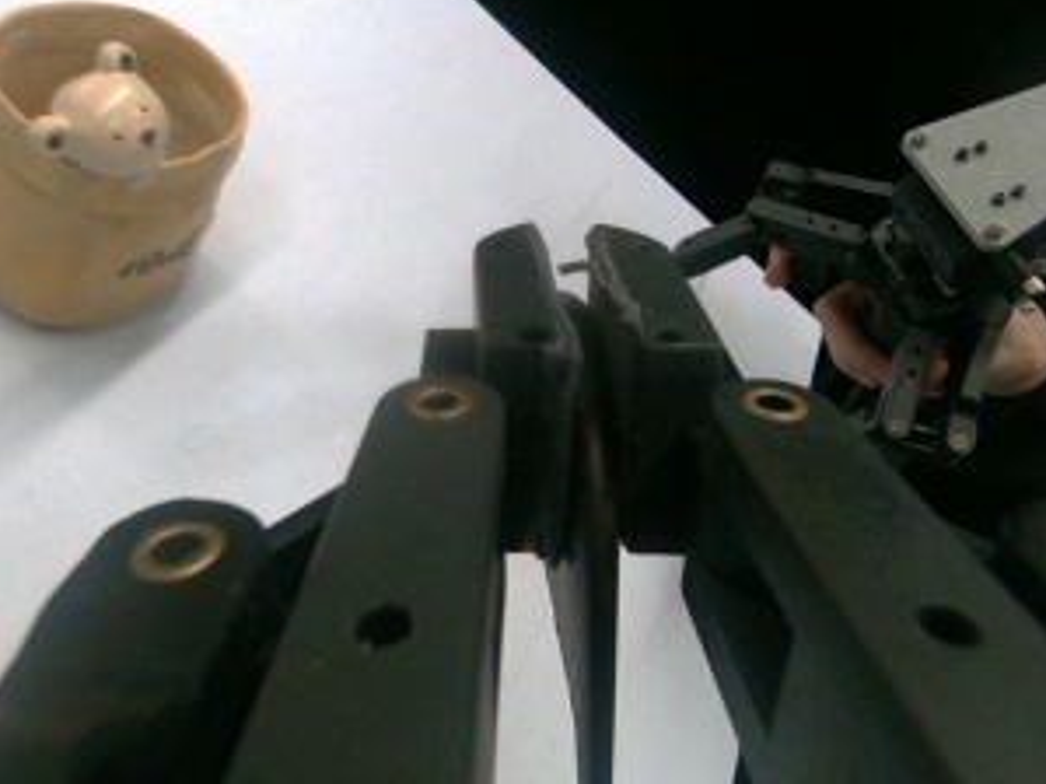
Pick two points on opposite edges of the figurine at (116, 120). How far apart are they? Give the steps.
Actual size ≈ 2.7 cm
Edge pixels: (74, 163), (148, 89)
Size in the image = √((148 − 74)² + (163 − 89)²) = 105 px
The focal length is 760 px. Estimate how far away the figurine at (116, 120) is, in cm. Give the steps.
Distance = focal length × actual size / size in the image = 760 × 2.7 / 105 = 19.5 cm
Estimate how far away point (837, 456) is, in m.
0.071
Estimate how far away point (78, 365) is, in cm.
25.5
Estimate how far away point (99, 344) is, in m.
0.263
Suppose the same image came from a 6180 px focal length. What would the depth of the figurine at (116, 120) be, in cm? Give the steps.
Distance = focal length × actual size / size in the image = 6180 × 2.7 / 105 = 158.9 cm
